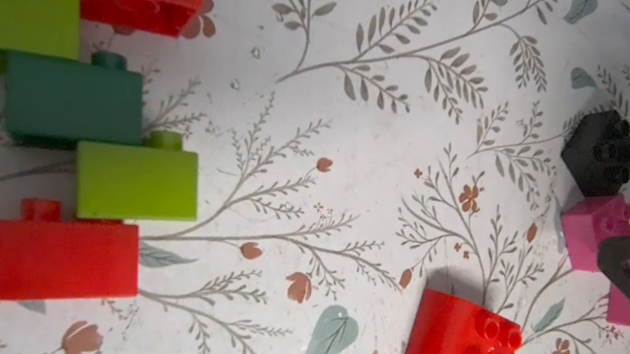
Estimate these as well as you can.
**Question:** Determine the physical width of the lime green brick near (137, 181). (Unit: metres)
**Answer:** Something like 0.019 m.

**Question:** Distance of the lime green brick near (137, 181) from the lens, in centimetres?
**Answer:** It's roughly 14.5 cm from the lens.

